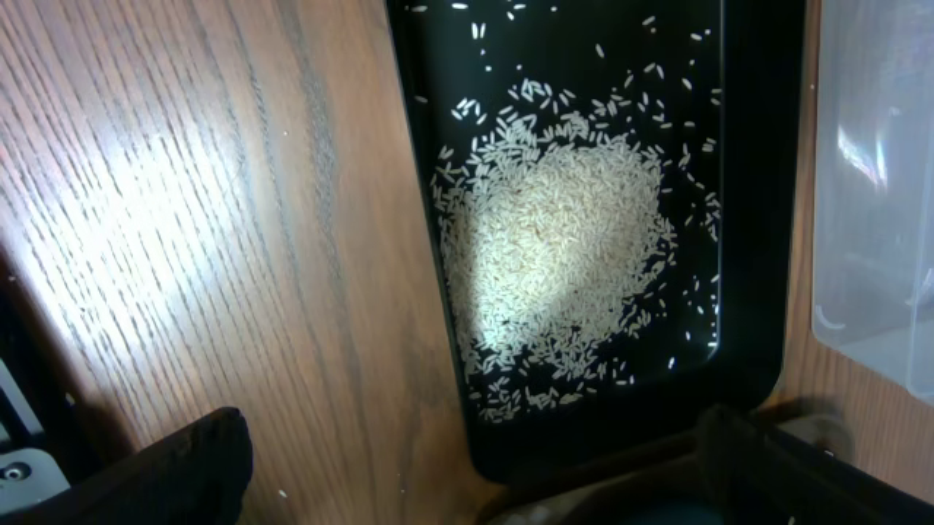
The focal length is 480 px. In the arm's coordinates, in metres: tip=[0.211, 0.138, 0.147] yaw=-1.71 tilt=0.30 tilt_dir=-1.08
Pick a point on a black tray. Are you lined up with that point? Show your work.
Black tray: at (546, 442)
Going straight down, the gripper lands at: (394, 245)
Offset right in the image ~ 0.085 m
Offset up in the image ~ -0.123 m
Image right, in the arm's axes = (cos(yaw), sin(yaw)) = (cos(-1.71), sin(-1.71)) = (-0.139, -0.990)
Image up, in the arm's axes = (-sin(yaw), cos(yaw)) = (0.990, -0.139)
Move = offset right * image right + offset up * image up = 0.085 * (-0.139, -0.990) + (-0.123) * (0.990, -0.139) = (-0.134, -0.067) m
Target = tip + move = (0.211, 0.138) + (-0.134, -0.067) = (0.077, 0.071) m
Distance to move = sqrt((-0.134)**2 + (-0.067)**2) = 0.150 m
Lined up (within 0.02 m)? 0.150 >= 0.02, so no
